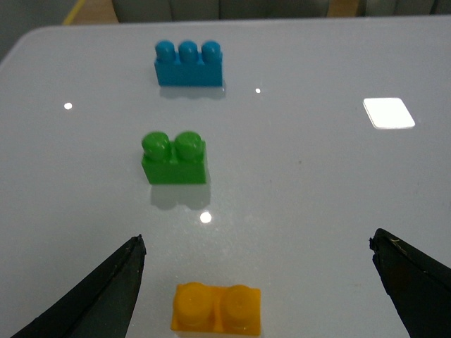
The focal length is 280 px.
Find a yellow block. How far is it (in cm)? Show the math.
Position in the image: (217, 308)
Endpoints: (173, 306), (260, 311)
Size in the image = sqrt((260 - 173)^2 + (311 - 306)^2) = 87 px
Actual size ≈ 5.8 cm
Distance from the camera = focal length * actual size / size in the image = 280 * 5.8 / 87 = 18.7 cm
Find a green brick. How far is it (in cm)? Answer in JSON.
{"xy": [174, 159], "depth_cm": 28.5}
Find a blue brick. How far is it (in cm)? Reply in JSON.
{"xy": [188, 63], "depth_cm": 39.3}
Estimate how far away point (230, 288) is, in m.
0.19
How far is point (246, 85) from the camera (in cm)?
42.8
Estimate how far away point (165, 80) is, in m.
0.42
